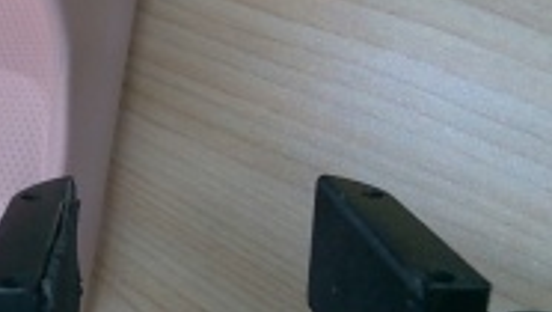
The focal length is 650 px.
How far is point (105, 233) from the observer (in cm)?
17.8

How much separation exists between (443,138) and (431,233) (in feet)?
0.360

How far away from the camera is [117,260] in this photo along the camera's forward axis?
177 millimetres

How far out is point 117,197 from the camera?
7.13 inches

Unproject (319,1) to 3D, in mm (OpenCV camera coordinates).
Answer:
(12, -46, 202)

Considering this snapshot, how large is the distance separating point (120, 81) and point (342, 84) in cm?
6.5

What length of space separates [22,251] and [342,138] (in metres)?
0.127

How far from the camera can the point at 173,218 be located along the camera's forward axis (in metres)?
0.181

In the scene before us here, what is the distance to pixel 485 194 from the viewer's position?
0.628 ft

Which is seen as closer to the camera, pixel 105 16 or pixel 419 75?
pixel 105 16

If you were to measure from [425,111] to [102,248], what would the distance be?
100 millimetres

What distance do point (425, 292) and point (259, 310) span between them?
10.7 cm

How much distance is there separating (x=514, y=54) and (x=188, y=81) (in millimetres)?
94

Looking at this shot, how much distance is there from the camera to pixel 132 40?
0.636ft

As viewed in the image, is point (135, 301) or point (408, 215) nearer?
point (408, 215)

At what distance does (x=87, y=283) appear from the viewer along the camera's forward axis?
0.558ft

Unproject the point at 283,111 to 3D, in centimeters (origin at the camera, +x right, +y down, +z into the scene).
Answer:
(0.1, -1.3, 19.2)

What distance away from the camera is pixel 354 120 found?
19.4 cm

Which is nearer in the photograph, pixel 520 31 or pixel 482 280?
pixel 482 280

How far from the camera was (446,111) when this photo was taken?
19.7 centimetres

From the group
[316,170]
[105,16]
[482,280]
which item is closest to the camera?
[482,280]

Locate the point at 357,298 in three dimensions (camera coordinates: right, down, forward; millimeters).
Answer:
(11, 20, 92)

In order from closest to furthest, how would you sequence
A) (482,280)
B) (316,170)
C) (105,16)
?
(482,280) → (105,16) → (316,170)
